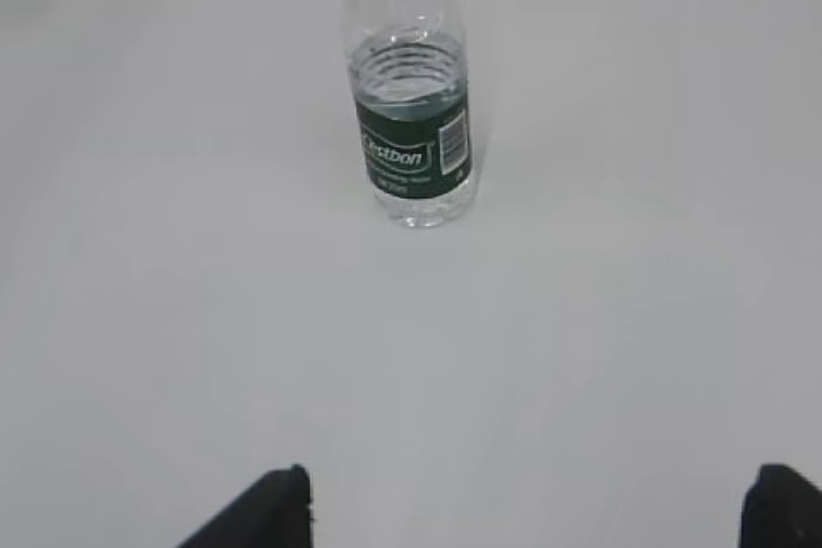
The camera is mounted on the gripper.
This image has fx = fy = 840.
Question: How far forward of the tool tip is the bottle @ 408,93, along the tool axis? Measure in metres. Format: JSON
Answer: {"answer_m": 0.306}

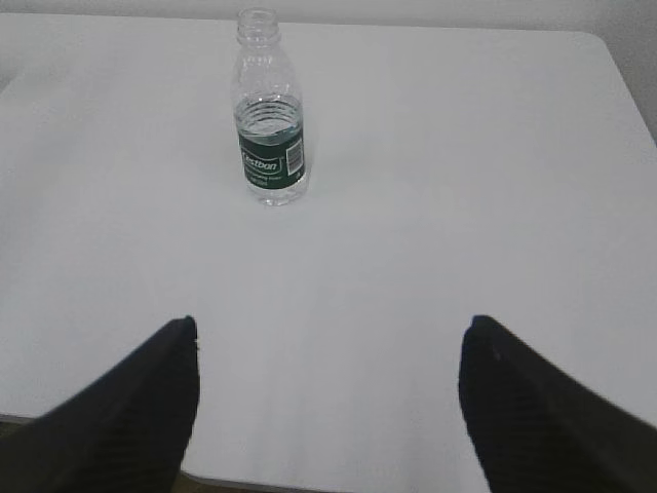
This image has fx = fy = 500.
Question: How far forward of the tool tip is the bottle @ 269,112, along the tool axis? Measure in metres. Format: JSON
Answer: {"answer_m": 0.309}

